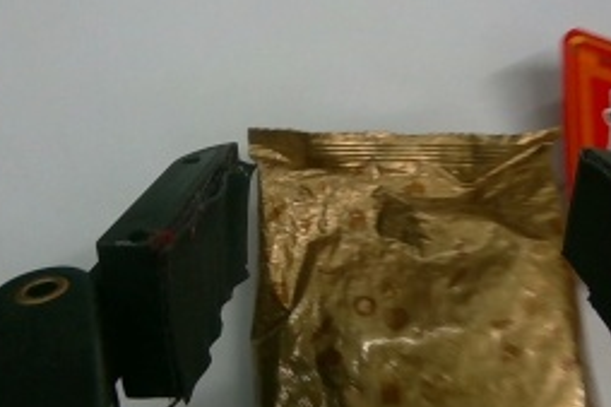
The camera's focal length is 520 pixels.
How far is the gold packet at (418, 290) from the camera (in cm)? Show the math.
True size ≈ 8.1 cm
Opposite edges: (260, 290), (571, 290)
Size in pixels = 571 − 260 = 311 px
Depth = focal length × true size / size in pixels = 520 × 8.1 / 311 = 13.5 cm
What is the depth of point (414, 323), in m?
0.128
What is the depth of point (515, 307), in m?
0.132
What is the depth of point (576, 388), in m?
0.128
